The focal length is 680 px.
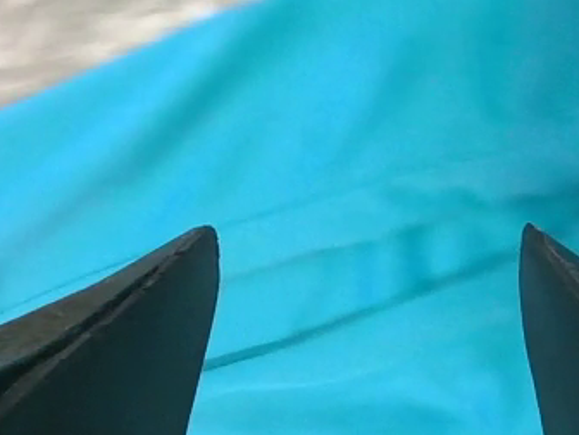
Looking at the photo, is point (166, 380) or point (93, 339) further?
point (166, 380)

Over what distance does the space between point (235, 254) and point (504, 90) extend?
4.92 inches

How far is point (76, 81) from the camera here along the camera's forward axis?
0.296 meters

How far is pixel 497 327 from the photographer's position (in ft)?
0.825

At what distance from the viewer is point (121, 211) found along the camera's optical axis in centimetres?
29.8

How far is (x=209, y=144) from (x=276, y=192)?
34 mm

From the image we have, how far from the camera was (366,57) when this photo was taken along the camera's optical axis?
25.2 cm

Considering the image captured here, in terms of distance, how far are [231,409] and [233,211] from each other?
8.2 cm

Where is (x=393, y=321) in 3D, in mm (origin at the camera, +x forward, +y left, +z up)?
(264, -41, -40)

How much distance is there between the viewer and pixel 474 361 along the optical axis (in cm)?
25.7

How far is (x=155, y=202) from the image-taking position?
292 mm

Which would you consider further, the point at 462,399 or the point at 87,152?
the point at 87,152

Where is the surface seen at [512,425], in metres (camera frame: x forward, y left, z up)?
(0.256, -0.085, -0.079)

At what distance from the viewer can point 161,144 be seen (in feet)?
0.942

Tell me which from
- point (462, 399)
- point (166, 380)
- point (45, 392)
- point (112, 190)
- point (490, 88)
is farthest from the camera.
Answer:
point (112, 190)

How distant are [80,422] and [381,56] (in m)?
0.190

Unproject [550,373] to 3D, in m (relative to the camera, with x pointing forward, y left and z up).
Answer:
(0.115, -0.045, -0.027)

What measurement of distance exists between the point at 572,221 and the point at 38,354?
200 mm

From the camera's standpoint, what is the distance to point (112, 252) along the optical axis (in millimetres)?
303

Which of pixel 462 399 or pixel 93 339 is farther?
pixel 462 399

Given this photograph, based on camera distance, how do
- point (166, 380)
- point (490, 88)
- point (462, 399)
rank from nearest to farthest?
point (166, 380)
point (490, 88)
point (462, 399)

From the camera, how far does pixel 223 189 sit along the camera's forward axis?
0.921ft

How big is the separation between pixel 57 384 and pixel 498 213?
7.54 inches
